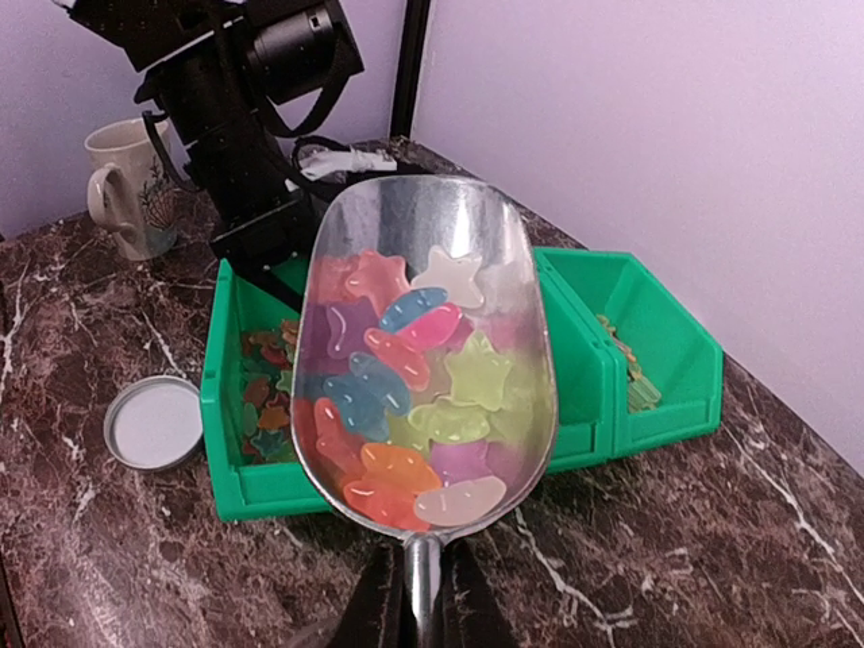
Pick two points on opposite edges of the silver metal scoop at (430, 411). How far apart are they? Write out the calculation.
Real size ≈ 5.9 cm
Opposite edges: (293, 411), (556, 411)
Size in the image = 556 − 293 = 263 px
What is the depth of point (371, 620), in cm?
6.1
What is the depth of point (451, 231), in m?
0.130
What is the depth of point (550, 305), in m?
0.327
